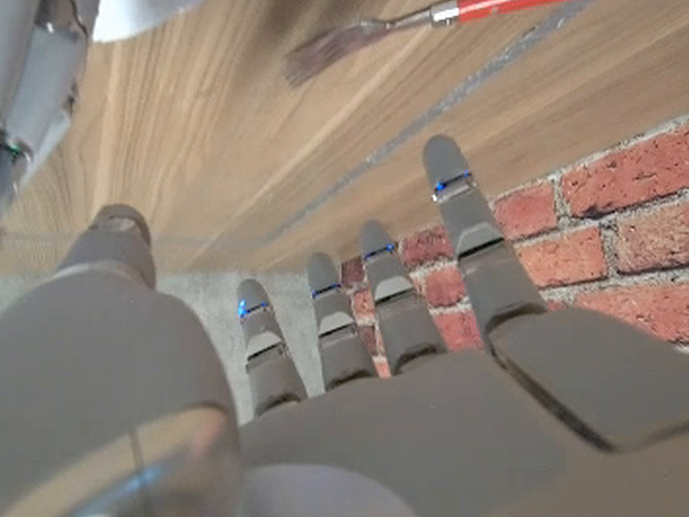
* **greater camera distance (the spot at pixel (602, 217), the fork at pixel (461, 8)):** spot at pixel (602, 217)
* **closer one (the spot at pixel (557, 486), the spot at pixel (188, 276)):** spot at pixel (557, 486)
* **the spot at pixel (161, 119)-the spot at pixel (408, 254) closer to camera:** spot at pixel (161, 119)
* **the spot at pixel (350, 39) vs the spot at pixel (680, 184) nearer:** spot at pixel (350, 39)
